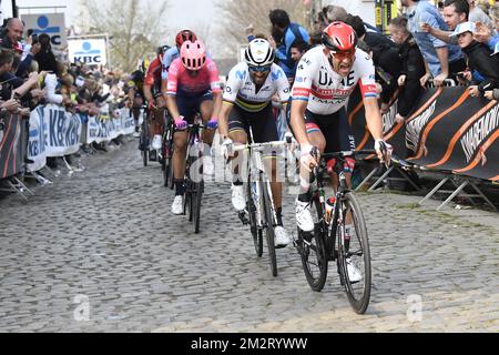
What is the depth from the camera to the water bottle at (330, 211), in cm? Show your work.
Edge pixels: (332, 196), (327, 222)
Actual size across the view ≈ 18.1 cm
Size in the image = √((332 − 327)² + (222 − 196)²) = 26 px
Focal length ≈ 1110 px
Distance = focal length × actual size ÷ size in the image = 1110 × 18.1 ÷ 26 = 772.7 cm
